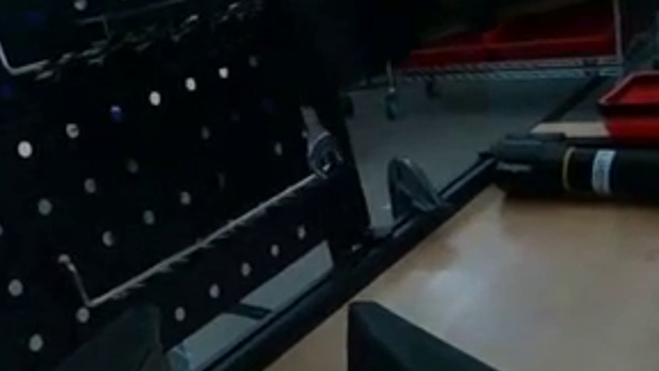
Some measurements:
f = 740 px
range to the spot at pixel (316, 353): 48.3 cm.
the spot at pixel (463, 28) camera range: 38.4 cm.
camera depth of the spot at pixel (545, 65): 327.0 cm.
